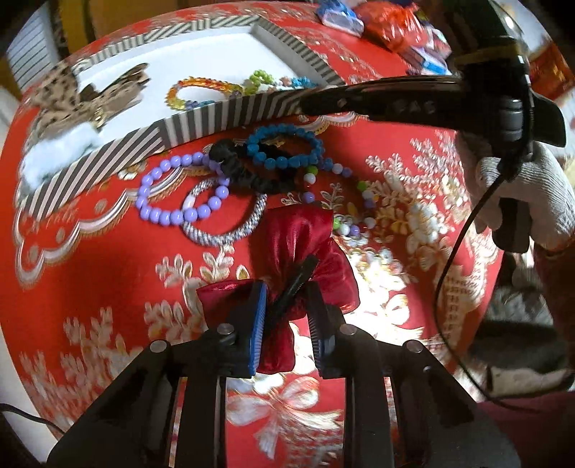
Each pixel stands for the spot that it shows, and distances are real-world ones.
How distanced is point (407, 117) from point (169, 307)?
6.58 inches

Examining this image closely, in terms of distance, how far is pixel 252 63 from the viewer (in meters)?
0.21

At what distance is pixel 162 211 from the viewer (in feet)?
0.44

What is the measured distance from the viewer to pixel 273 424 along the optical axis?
0.11 metres

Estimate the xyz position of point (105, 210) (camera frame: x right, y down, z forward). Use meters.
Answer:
(-0.137, -0.020, 0.129)

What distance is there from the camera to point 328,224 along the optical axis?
135 mm

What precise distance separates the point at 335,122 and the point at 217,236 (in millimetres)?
170

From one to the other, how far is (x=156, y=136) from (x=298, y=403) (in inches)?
8.51

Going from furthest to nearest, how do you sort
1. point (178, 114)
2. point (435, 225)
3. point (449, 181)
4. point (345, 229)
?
point (449, 181)
point (435, 225)
point (345, 229)
point (178, 114)

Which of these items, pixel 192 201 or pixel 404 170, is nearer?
pixel 192 201

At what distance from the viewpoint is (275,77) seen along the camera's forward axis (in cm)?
20.9

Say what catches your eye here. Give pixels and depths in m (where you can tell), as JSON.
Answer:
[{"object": "leopard bow", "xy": [90, 97]}, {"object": "striped box", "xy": [201, 124], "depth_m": 0.147}, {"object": "blue bead bracelet", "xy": [287, 143]}, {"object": "purple bead bracelet", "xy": [172, 194]}, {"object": "dark red satin hair bow", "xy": [306, 237], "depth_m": 0.129}, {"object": "black scrunchie", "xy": [240, 169], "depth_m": 0.138}]

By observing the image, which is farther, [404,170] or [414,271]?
[404,170]

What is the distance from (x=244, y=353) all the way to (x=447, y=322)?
0.715 ft

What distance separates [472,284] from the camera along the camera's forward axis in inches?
7.77

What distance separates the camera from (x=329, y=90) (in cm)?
11.7

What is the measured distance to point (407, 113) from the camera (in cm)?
7.3

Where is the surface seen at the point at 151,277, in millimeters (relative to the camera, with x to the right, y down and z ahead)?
(-88, 28, 126)
